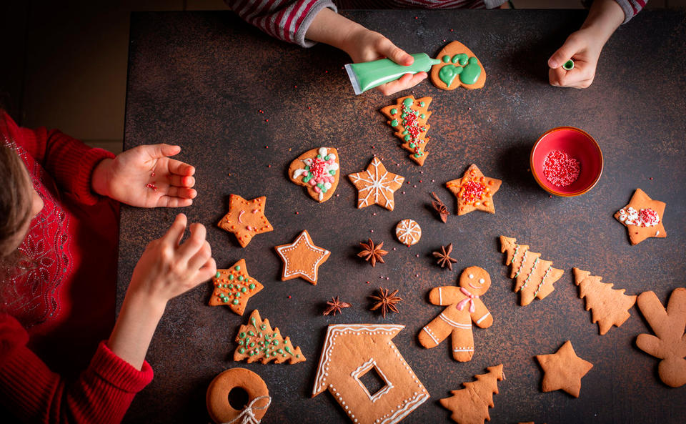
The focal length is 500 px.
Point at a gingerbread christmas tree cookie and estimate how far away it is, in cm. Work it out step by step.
Location: (264, 343)
Edges: (238, 332), (304, 360)
Apparent size = sqrt((304 - 238)^2 + (360 - 332)^2) = 72 px
Real size ≈ 8.2 cm
Depth = focal length * real size / apparent size = 500 * 8.2 / 72 = 56.9 cm
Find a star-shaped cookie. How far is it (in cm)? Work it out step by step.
Location: (376, 185)
Edges: (348, 176), (394, 191)
Apparent size = sqrt((394 - 348)^2 + (191 - 176)^2) = 48 px
Real size ≈ 5.8 cm
Depth = focal length * real size / apparent size = 500 * 5.8 / 48 = 60.4 cm
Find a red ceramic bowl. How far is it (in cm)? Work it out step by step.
Location: (574, 150)
Edges: (535, 144), (601, 174)
Apparent size = sqrt((601 - 535)^2 + (174 - 144)^2) = 72 px
Real size ≈ 8.4 cm
Depth = focal length * real size / apparent size = 500 * 8.4 / 72 = 58.3 cm
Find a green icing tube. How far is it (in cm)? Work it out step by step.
Location: (385, 71)
Edges: (350, 79), (439, 59)
Apparent size = sqrt((439 - 350)^2 + (79 - 59)^2) = 91 px
Real size ≈ 10.2 cm
Depth = focal length * real size / apparent size = 500 * 10.2 / 91 = 56.0 cm
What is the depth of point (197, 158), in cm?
60.3
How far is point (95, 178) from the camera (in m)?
0.598
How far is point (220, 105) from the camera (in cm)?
60.9
